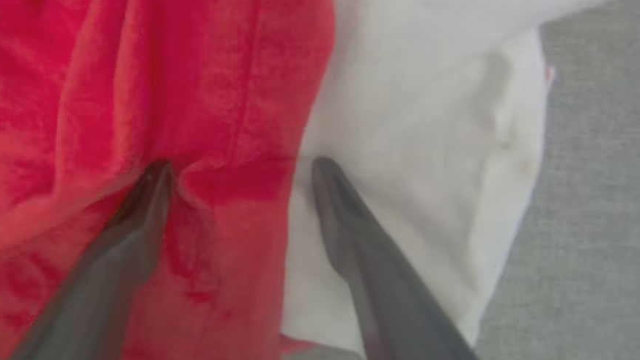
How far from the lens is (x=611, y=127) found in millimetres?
119

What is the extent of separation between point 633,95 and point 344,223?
102 mm

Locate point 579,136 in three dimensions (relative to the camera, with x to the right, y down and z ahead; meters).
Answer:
(0.077, -0.013, 0.118)

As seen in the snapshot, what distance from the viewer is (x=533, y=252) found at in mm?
122

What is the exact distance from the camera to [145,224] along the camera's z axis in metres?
0.08

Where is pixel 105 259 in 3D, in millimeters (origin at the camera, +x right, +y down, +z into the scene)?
(-42, 16, 67)

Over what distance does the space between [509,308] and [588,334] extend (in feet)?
0.09

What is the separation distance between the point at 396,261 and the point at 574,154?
7.9 cm

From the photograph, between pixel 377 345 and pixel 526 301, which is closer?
pixel 377 345

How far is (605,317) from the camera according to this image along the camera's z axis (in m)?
0.13

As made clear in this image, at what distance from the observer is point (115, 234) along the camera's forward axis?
0.07m

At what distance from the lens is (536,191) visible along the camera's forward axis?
11.9 cm

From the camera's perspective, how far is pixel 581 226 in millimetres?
122

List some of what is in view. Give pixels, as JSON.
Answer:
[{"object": "garment", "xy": [85, 53]}]

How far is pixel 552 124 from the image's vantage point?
0.12m

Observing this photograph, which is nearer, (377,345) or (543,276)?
(377,345)

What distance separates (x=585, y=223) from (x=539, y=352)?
0.142ft
